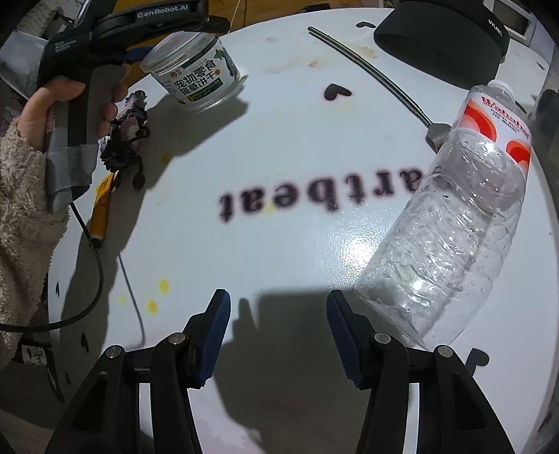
[request] Which of these is closer to the viewer: point <304, 126> or point <370, 249>?
[reply] point <370, 249>
[request] Please tell me the depth of point <436, 245> as seen from the camera. [mm]
[reply] ~125 millimetres
[request] Which of these two is further from the camera: point <351, 193>, point <143, 276>?
[reply] point <143, 276>
